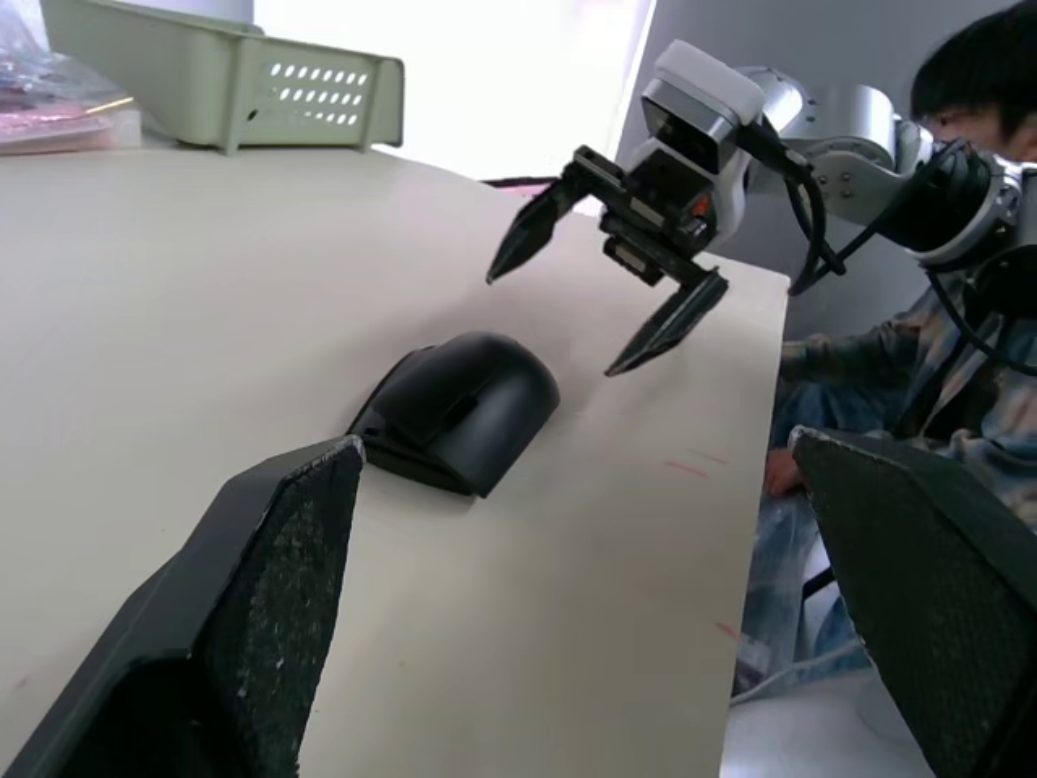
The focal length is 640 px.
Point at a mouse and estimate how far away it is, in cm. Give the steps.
Pixel: (459, 409)
Edges: (397, 365), (515, 458)
Size in the image = √((515 − 397)² + (458 − 365)²) = 150 px
Actual size ≈ 6.3 cm
Depth = focal length × actual size / size in the image = 640 × 6.3 / 150 = 26.9 cm
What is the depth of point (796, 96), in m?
0.34
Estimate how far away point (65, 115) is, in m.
0.52
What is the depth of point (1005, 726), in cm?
6.1
